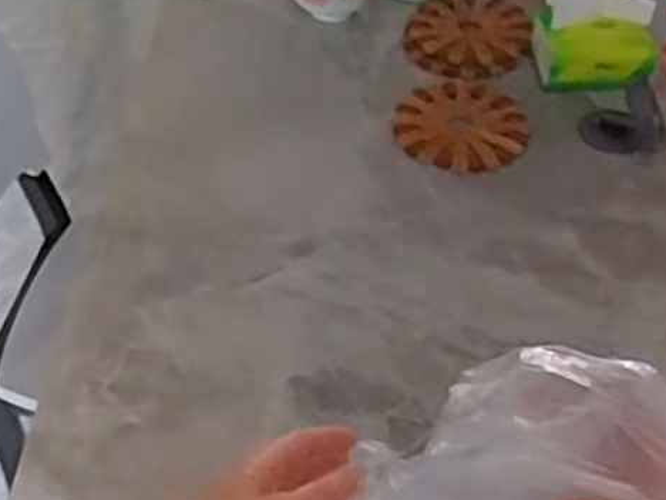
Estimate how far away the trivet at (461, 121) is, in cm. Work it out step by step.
Edges: (391, 123), (529, 133)
Real size ≈ 16.3 cm
Apparent size = √((529 − 391)² + (133 − 123)²) = 138 px
Focal length ≈ 970 px
Depth = focal length × real size / apparent size = 970 × 16.3 / 138 = 114.6 cm
